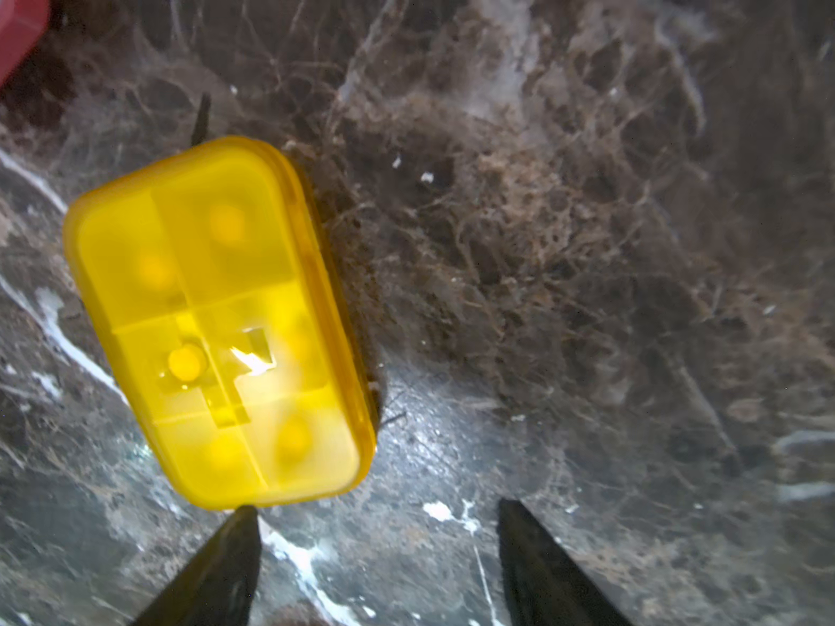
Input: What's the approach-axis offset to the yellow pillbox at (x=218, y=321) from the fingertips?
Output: around 2.6 centimeters
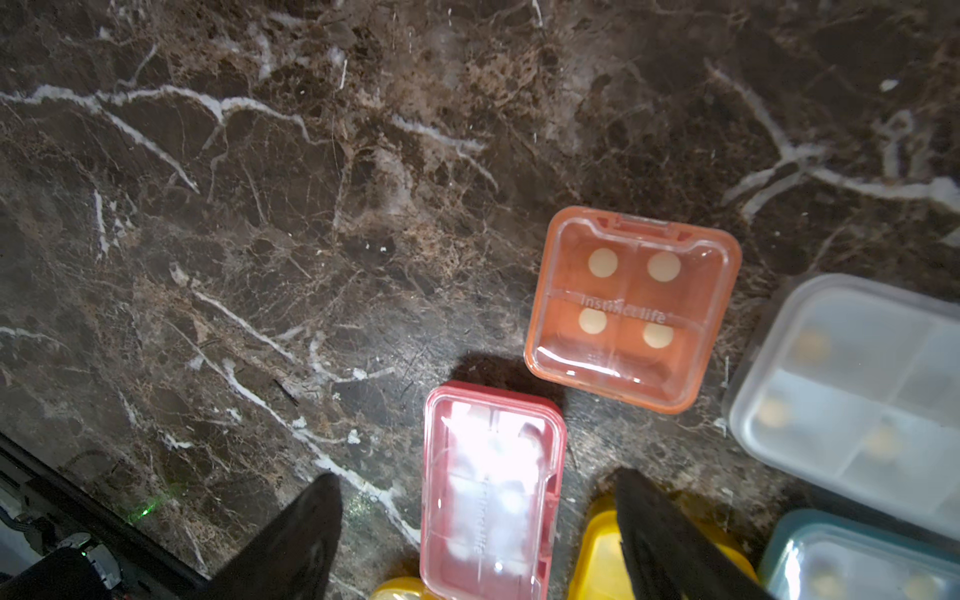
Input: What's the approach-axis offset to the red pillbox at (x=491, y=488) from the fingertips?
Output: around 4.4 centimeters
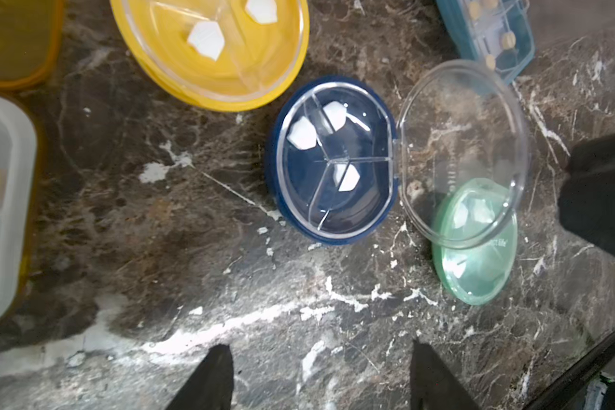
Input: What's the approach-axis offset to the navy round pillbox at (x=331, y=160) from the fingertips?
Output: around 8.4 centimeters
